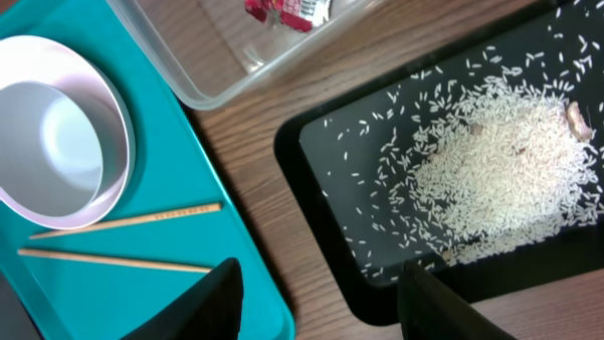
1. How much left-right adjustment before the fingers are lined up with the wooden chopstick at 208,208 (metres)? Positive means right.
-0.108
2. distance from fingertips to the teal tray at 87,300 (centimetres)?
40.8
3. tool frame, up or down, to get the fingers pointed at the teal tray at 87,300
down
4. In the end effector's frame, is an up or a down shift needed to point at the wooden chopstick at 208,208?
down
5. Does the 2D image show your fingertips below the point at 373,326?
no
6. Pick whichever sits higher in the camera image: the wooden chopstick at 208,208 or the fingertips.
the wooden chopstick at 208,208
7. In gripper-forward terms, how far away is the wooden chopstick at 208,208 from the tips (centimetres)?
19.4
